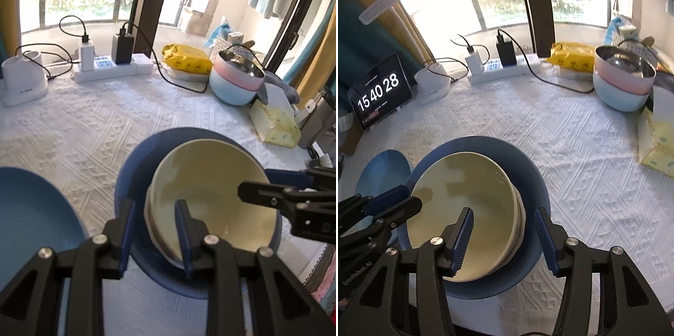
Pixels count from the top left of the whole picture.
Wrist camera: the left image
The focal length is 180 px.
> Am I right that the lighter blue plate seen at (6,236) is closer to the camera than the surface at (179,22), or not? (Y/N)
Y
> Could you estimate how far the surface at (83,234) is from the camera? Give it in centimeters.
14.8 cm
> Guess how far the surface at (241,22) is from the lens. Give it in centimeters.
175.9 cm
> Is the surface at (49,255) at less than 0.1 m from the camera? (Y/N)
Y
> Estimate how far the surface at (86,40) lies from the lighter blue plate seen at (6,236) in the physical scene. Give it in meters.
0.366 m
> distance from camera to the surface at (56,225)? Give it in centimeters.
16.0 cm
